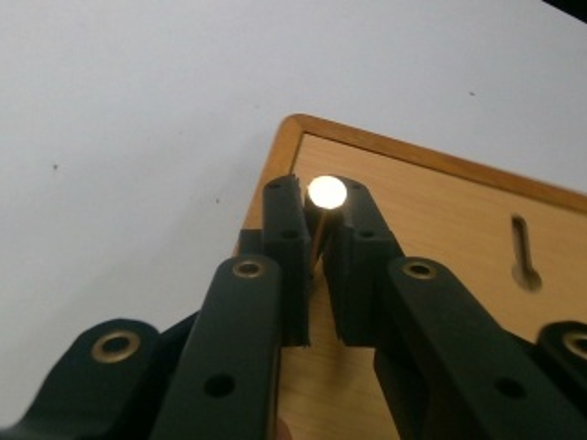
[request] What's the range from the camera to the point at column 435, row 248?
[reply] Around 0.152 m
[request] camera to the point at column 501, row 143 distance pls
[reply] Around 0.208 m
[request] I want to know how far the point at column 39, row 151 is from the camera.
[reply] Around 0.159 m
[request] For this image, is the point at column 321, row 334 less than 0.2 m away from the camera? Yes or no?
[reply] Yes
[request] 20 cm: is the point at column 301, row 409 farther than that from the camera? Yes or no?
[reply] No
